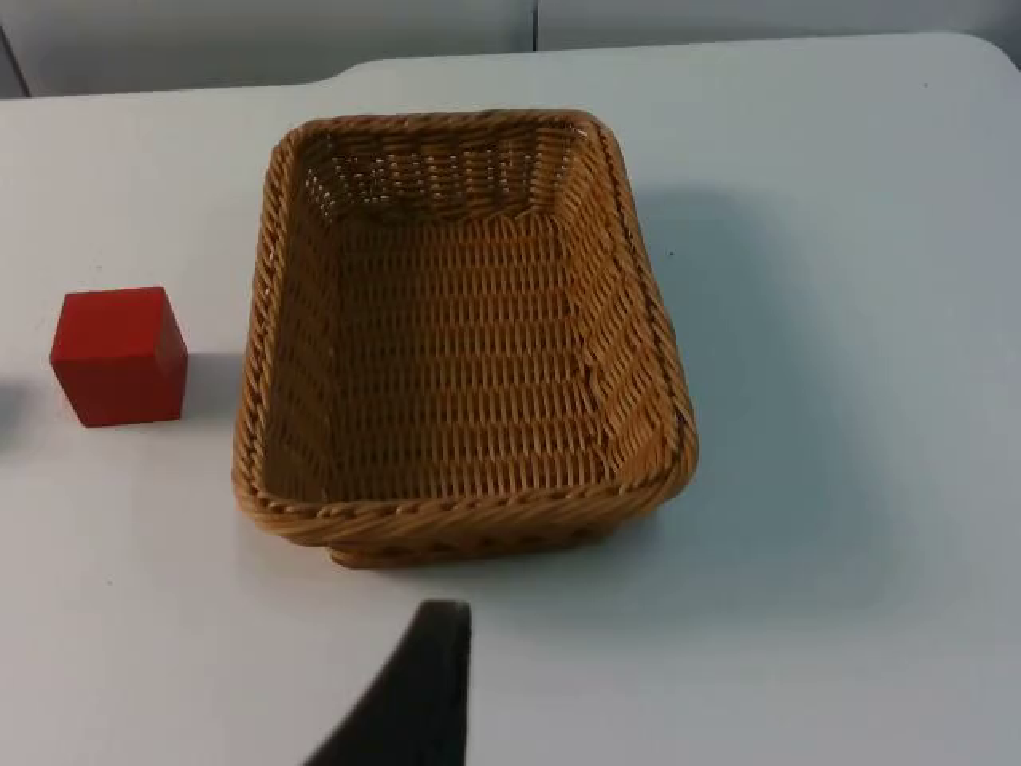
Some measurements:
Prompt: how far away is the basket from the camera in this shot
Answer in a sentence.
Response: The camera is separated from the basket by 55.6 cm.

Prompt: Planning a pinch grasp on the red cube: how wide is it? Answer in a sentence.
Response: A gripper closing on the red cube needs an opening of about 6.9 cm.

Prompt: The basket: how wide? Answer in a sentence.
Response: The width across the basket works out to 20.0 cm.

